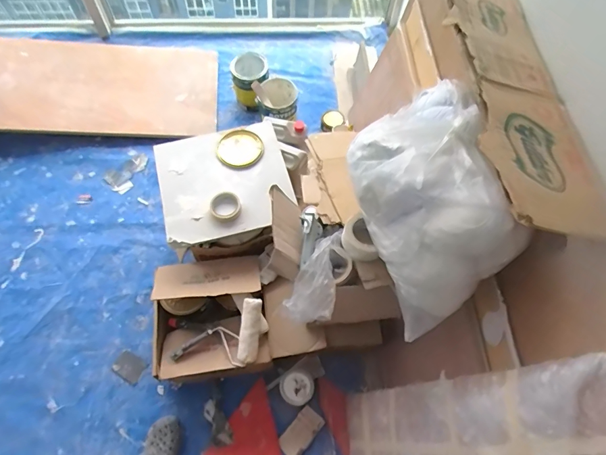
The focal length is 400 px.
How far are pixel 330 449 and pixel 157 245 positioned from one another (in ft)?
3.215

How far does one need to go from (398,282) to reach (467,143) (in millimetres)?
316

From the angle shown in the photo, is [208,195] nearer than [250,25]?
Yes

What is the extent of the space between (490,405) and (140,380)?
3.537 feet

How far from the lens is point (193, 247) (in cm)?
124.8

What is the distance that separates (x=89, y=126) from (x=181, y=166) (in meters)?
0.771

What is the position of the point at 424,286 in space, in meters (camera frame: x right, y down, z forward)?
(0.250, 0.123, 0.825)

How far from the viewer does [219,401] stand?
4.274 feet

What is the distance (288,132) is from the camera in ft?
5.051

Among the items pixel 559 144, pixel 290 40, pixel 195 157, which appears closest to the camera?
pixel 559 144

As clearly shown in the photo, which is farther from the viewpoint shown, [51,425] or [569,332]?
[51,425]

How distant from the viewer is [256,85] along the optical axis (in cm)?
160.9

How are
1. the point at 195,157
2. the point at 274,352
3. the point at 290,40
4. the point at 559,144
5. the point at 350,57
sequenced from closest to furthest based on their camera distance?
the point at 559,144, the point at 274,352, the point at 195,157, the point at 350,57, the point at 290,40

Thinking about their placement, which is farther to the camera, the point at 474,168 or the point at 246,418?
the point at 246,418

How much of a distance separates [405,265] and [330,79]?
1565mm

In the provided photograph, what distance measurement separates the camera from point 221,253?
4.226 ft

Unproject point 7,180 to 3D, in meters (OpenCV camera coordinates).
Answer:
(-1.277, -0.201, 1.673)

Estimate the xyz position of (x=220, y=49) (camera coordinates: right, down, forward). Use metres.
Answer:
(-0.435, -0.936, 2.089)

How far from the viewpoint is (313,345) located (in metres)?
1.180

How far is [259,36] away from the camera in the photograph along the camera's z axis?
217.1 cm

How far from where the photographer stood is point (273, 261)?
89.5 centimetres

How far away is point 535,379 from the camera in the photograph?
70.6 cm

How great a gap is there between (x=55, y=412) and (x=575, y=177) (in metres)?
1.591
